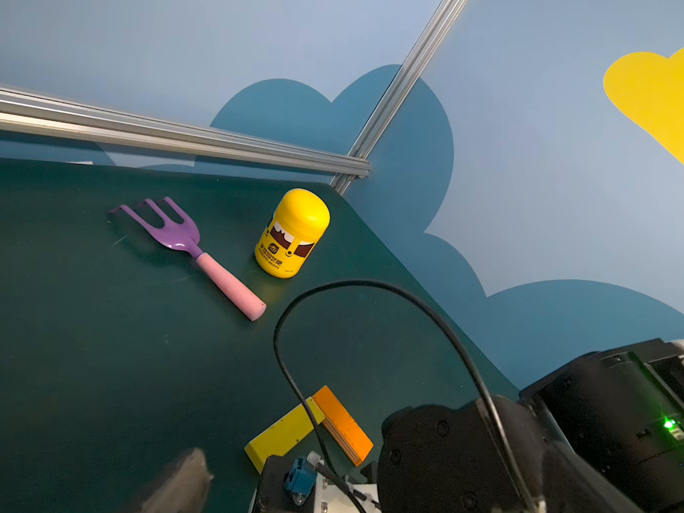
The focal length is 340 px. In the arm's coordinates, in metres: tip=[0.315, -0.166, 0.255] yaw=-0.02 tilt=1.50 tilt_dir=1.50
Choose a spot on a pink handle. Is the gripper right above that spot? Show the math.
Pink handle: at (234, 288)
Spot straight below the gripper: below the picture
Error right in the picture ~ -0.051 m
Error up in the picture ~ 0.264 m
Picture right, in the arm's axes = (cos(yaw), sin(yaw)) = (cos(-0.02), sin(-0.02)) = (1.000, -0.020)
Picture up, in the arm's axes = (-sin(yaw), cos(yaw)) = (0.020, 1.000)
Move = error right * picture right + error up * picture up = -0.051 * (1.000, -0.020) + 0.264 * (0.020, 1.000) = (-0.046, 0.265) m
New position = tip + move = (0.315, -0.166) + (-0.046, 0.265) = (0.269, 0.099) m
Distance to move = sqrt((-0.046)**2 + 0.265**2) = 0.269 m
Lined up (within 0.02 m)? 0.269 >= 0.02, so no
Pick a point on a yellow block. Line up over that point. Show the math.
Yellow block: at (280, 437)
Spot straight below the gripper: below the picture
Error right in the picture ~ 0.049 m
Error up in the picture ~ 0.133 m
Picture right, in the arm's axes = (cos(yaw), sin(yaw)) = (cos(-0.02), sin(-0.02)) = (1.000, -0.020)
Picture up, in the arm's axes = (-sin(yaw), cos(yaw)) = (0.020, 1.000)
Move = error right * picture right + error up * picture up = 0.049 * (1.000, -0.020) + 0.133 * (0.020, 1.000) = (0.052, 0.132) m
New position = tip + move = (0.315, -0.166) + (0.052, 0.132) = (0.367, -0.034) m
Distance to move = sqrt(0.052**2 + 0.132**2) = 0.142 m
Lined up before moving (within 0.02 m)? 0.142 >= 0.02, so no
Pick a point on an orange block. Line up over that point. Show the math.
Orange block: at (344, 429)
Spot straight below the gripper: below the picture
Error right in the picture ~ 0.119 m
Error up in the picture ~ 0.166 m
Picture right, in the arm's axes = (cos(yaw), sin(yaw)) = (cos(-0.02), sin(-0.02)) = (1.000, -0.020)
Picture up, in the arm's axes = (-sin(yaw), cos(yaw)) = (0.020, 1.000)
Move = error right * picture right + error up * picture up = 0.119 * (1.000, -0.020) + 0.166 * (0.020, 1.000) = (0.122, 0.164) m
New position = tip + move = (0.315, -0.166) + (0.122, 0.164) = (0.437, -0.002) m
Distance to move = sqrt(0.122**2 + 0.164**2) = 0.204 m
Lined up before moving (within 0.02 m)? 0.204 >= 0.02, so no
